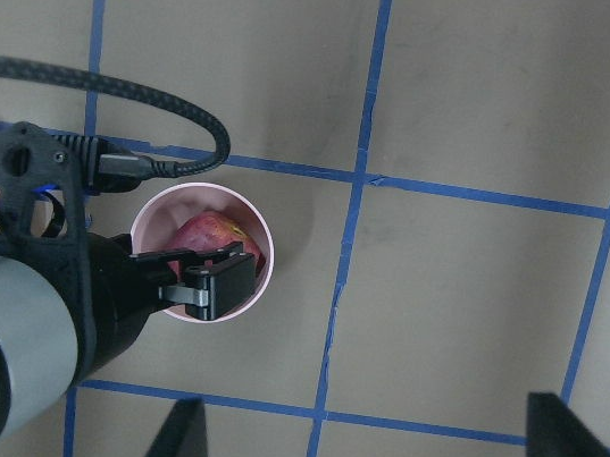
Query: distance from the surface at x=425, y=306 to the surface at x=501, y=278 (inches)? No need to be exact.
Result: Approximately 3in
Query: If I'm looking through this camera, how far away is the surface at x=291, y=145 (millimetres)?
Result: Approximately 467mm
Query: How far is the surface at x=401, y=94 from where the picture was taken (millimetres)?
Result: Approximately 454mm
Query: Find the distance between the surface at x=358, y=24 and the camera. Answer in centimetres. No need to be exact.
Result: Approximately 44cm
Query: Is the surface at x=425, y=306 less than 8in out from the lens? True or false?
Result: False
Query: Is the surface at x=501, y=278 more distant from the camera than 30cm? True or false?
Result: True
